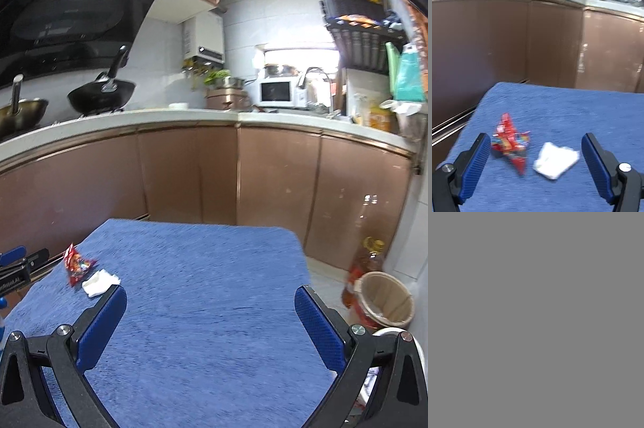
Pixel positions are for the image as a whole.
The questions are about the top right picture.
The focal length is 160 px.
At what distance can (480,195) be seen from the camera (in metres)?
0.20

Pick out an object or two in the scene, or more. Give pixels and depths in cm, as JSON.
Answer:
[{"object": "blue cloth", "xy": [591, 114], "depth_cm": 37.9}, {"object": "red wrapper", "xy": [510, 142], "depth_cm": 23.6}]

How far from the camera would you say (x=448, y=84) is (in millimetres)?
344

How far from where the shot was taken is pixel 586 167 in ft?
0.84

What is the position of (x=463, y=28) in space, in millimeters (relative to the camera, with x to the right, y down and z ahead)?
(-172, -177, 318)

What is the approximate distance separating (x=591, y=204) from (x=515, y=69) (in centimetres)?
47.0

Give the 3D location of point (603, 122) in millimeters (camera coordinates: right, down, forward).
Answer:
(151, 40, 358)

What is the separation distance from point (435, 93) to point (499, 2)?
29.0 cm

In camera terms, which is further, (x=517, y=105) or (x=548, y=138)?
(x=517, y=105)

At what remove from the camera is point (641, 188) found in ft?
0.19

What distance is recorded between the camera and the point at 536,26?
54.8 cm

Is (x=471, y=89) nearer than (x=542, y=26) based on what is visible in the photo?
Yes

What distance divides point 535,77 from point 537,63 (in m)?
0.06

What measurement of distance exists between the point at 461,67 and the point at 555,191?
335 millimetres

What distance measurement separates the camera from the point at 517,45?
0.51 metres

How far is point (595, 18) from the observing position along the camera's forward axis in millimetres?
871

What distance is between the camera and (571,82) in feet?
3.60

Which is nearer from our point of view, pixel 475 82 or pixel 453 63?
pixel 453 63
